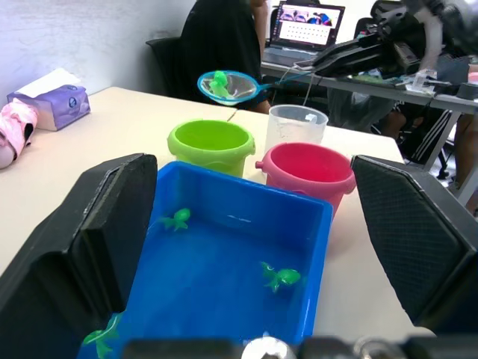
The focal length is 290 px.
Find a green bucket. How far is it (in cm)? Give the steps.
Location: (225, 151)
Opposite edges: (171, 132), (250, 154)
Size in the image = sqrt((250 - 171)^2 + (154 - 132)^2) = 82 px
Real size: about 10.8 cm
Depth = focal length * real size / size in the image = 290 * 10.8 / 82 = 38.2 cm
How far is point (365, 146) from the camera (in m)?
0.62
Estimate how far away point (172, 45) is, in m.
0.96
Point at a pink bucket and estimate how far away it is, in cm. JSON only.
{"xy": [311, 170], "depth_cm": 39.8}
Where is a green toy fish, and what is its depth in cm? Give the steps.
Location: (287, 277)
Opposite edges: (274, 293), (280, 269)
Size in the image = sqrt((280 - 274)^2 + (293 - 269)^2) = 25 px
Real size: about 2.2 cm
Depth = focal length * real size / size in the image = 290 * 2.2 / 25 = 25.5 cm
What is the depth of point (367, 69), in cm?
31.5
